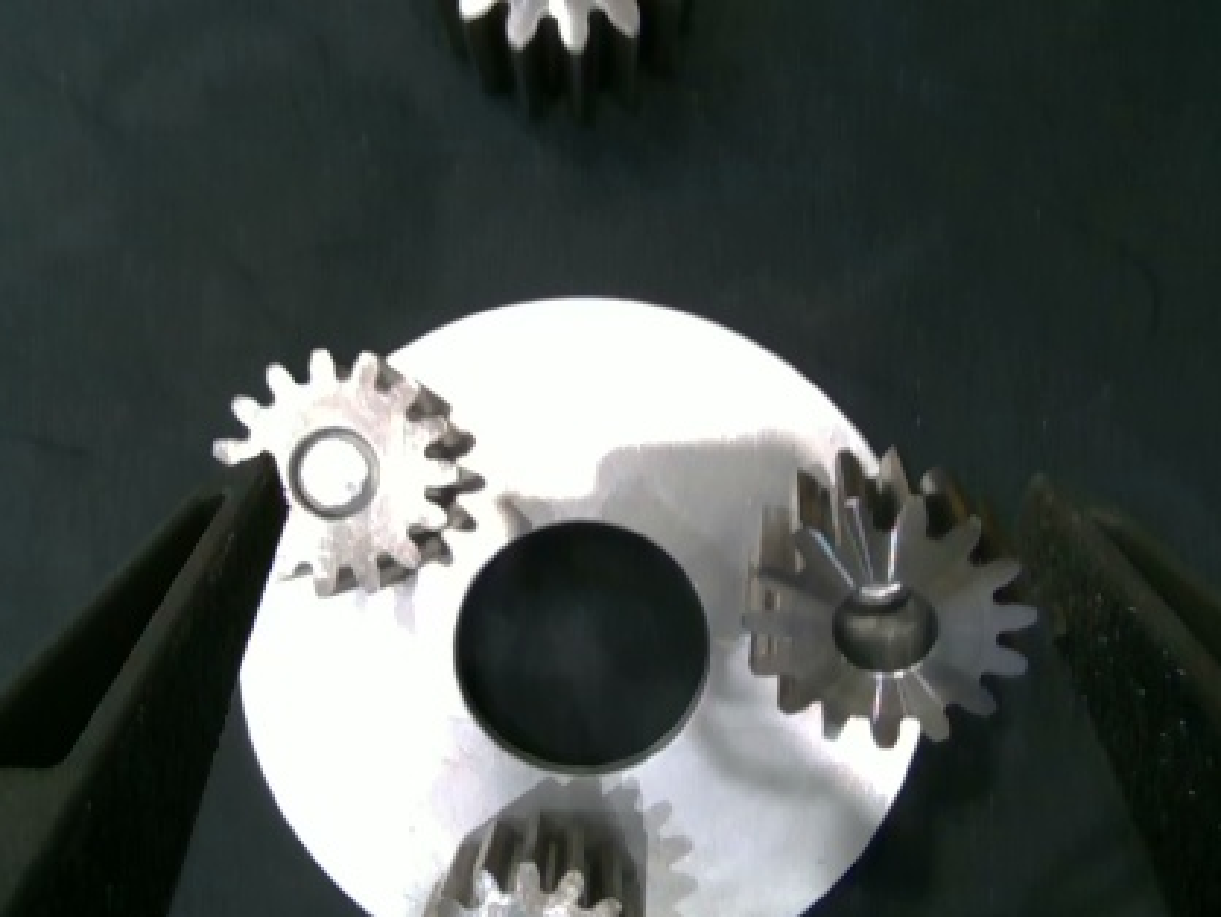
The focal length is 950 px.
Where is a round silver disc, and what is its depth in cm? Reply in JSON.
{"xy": [647, 424], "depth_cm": 18.7}
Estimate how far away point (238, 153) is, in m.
0.194
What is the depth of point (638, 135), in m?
0.192
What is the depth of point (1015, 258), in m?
0.191
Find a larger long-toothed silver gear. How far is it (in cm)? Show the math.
Pixel: (880, 617)
Edges: (762, 523), (992, 698)
Apparent size = √((992 - 762)² + (698 - 523)²) = 289 px
Real size ≈ 4.3 cm
Distance = focal length × real size / apparent size = 950 × 4.3 / 289 = 14.1 cm
